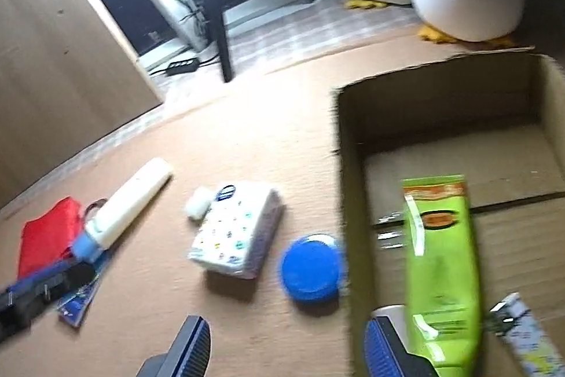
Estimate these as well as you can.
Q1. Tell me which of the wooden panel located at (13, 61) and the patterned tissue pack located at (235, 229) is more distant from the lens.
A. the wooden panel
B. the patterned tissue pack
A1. A

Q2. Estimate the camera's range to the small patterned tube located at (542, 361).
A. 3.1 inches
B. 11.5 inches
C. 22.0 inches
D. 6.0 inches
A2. D

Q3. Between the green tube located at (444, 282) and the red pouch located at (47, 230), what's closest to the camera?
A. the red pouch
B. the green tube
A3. B

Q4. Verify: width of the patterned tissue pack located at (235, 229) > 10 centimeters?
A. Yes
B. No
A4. B

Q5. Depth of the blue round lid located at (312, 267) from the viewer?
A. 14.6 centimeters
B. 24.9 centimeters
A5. B

